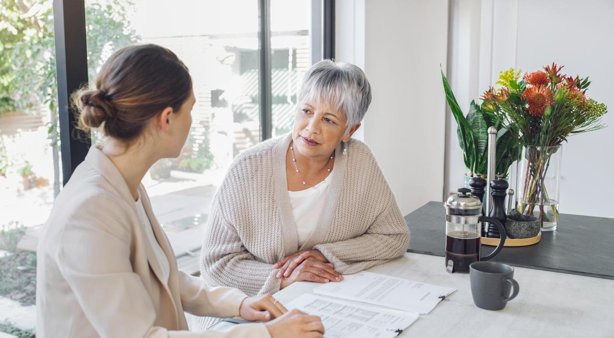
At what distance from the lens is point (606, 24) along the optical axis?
11.2 ft

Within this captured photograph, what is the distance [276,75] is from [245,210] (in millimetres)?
1519

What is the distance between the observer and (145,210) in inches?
49.7

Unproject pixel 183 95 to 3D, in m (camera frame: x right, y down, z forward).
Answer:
(-0.26, -0.16, 1.15)

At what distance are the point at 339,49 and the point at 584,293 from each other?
7.58 feet

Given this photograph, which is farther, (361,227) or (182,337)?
(361,227)

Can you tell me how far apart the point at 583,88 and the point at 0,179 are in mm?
2004

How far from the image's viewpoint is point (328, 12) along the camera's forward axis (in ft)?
10.8

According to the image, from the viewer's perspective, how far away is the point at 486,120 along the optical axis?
1995 millimetres

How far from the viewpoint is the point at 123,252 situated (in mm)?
1004

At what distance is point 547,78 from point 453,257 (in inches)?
28.2

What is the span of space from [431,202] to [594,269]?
966 mm

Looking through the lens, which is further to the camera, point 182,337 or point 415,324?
point 415,324

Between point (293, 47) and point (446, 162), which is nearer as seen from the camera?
point (293, 47)

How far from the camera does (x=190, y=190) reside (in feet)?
8.71

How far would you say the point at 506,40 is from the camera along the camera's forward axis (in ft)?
12.3

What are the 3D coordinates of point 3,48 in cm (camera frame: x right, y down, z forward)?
(-97, -38, 172)

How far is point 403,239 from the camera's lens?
1760 millimetres

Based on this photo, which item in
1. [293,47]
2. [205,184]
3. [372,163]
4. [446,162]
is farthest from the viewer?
[446,162]

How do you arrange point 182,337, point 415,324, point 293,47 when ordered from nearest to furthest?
point 182,337, point 415,324, point 293,47

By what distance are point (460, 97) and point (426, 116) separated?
0.94 feet

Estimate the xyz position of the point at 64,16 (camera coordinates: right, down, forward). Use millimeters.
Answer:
(-718, -454, 1601)

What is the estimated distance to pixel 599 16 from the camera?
11.2 ft
